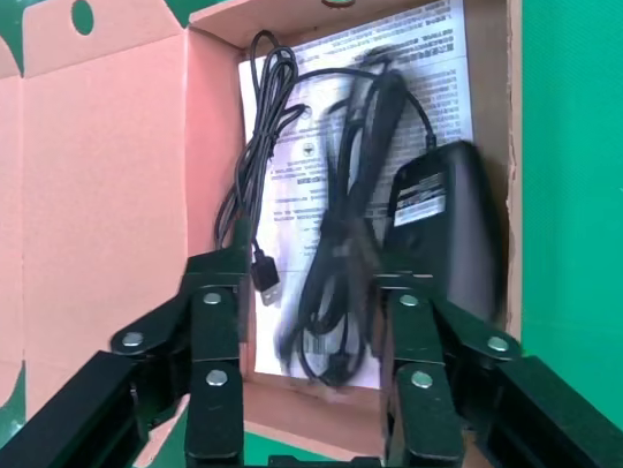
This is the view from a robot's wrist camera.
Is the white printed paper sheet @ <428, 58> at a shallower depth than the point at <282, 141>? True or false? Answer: true
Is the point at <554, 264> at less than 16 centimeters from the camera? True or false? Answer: false
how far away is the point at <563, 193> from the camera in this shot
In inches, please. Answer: approx. 9.6 inches
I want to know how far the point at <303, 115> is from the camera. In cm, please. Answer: approx. 30.2 centimeters
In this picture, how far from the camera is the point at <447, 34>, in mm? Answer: approx. 261 millimeters
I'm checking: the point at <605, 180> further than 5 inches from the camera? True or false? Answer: true
